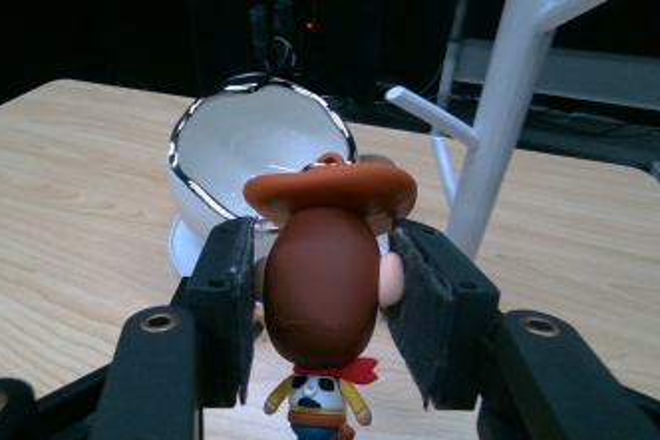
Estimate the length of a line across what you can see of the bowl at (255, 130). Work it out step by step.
Actual span ≈ 15.9 cm
Opposite edges: (171, 238), (311, 94)
Span in pixels = √((311 - 171)² + (238 - 94)²) = 201 px
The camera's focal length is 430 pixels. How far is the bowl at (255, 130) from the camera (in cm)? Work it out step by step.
Depth = focal length · actual span / span in pixels = 430 · 15.9 / 201 = 34.0 cm
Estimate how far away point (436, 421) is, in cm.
23.8
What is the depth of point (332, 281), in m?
0.07
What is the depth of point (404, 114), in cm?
191.3
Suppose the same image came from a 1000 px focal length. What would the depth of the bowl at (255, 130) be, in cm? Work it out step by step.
Depth = focal length · actual span / span in pixels = 1000 · 15.9 / 201 = 79.1 cm
